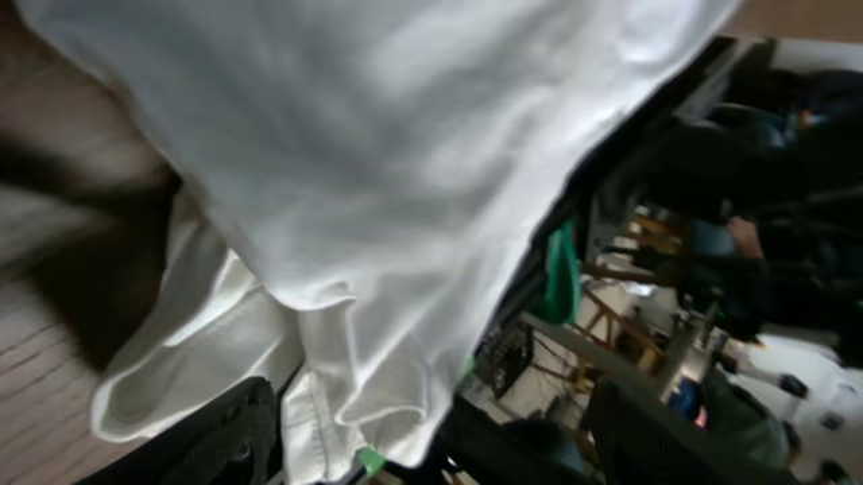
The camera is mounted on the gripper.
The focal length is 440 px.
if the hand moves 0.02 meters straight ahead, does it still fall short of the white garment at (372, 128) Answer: Yes.
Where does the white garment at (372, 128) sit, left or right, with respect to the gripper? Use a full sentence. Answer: To reach the white garment at (372, 128), the hand has to go left.
